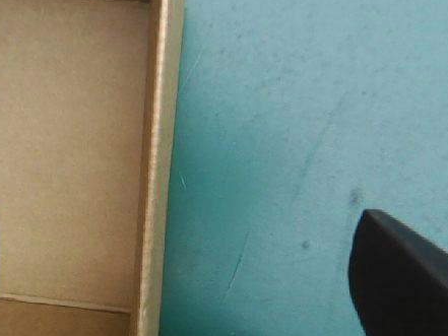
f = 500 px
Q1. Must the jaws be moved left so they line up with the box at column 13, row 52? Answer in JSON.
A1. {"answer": true}

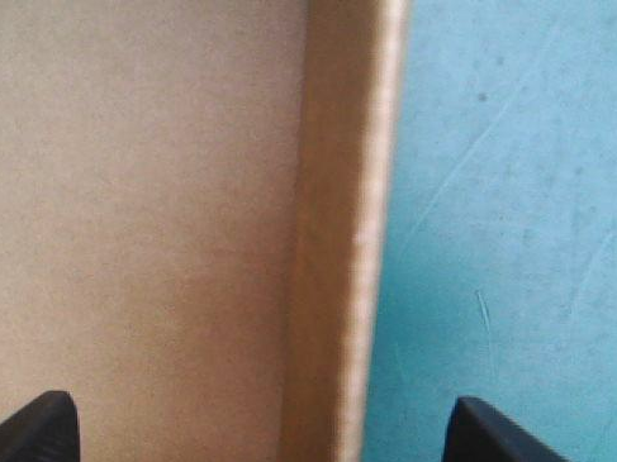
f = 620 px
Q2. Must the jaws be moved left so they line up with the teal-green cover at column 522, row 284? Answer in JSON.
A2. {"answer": false}

